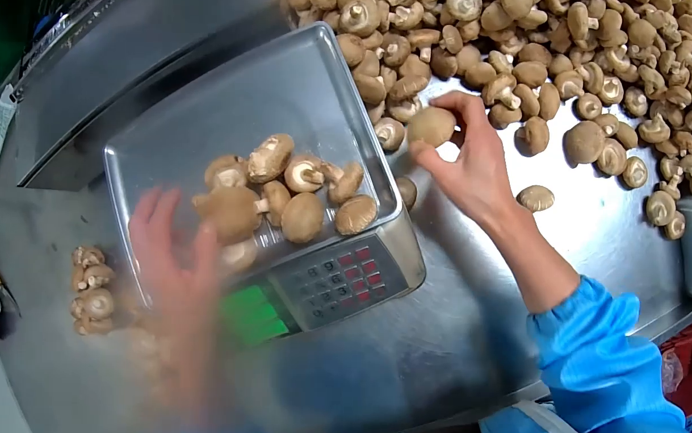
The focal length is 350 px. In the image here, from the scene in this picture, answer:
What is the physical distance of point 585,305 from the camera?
0.246 m

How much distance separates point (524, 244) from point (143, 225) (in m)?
0.342

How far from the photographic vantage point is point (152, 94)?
0.383 metres

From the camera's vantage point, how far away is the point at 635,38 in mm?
316

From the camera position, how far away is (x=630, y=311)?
0.234 m

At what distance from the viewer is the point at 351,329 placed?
45.5cm

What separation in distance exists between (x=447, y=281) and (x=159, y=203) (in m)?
0.357

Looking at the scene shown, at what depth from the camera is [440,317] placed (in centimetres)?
44.1

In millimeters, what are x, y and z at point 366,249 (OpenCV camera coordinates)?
(23, 36, 391)

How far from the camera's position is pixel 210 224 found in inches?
11.42

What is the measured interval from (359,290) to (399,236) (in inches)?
3.25

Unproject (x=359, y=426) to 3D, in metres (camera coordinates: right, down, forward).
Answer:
(0.014, 0.331, 0.483)

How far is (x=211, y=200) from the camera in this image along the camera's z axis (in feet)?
0.983

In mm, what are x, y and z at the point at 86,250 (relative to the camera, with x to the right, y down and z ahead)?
(-460, 45, 489)

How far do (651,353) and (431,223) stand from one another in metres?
0.317

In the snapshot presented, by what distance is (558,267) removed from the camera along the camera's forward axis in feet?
0.929

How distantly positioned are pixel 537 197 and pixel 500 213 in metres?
0.148
